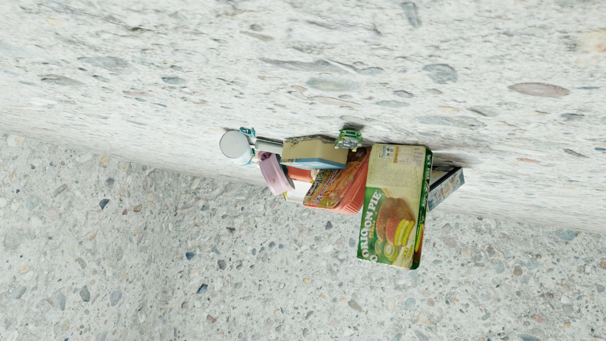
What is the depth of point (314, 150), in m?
0.94
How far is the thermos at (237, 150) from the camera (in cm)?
112.1
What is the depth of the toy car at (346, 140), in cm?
79.4
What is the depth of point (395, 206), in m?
0.84
